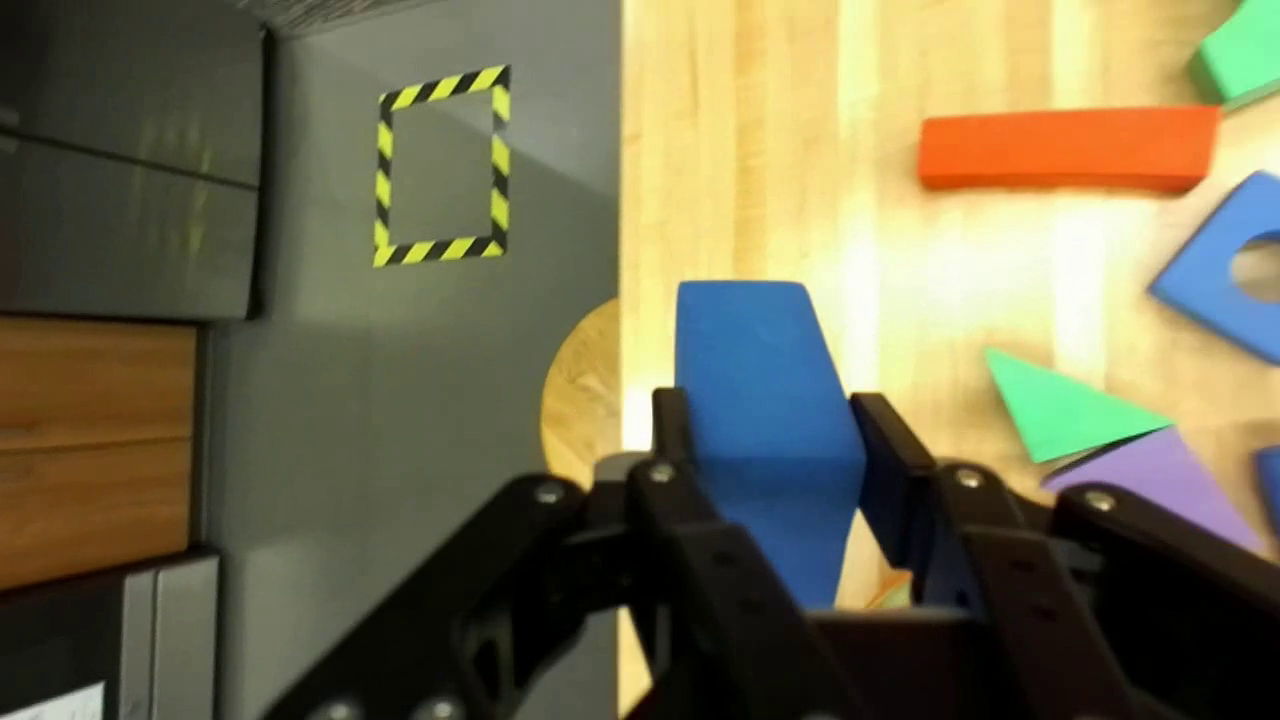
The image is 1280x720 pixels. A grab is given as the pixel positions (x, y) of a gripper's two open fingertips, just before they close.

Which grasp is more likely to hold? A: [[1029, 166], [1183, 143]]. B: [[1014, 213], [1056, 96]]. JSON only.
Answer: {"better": "B", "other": "too_narrow"}

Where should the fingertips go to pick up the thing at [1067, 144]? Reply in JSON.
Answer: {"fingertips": [[1049, 203], [1061, 106]]}

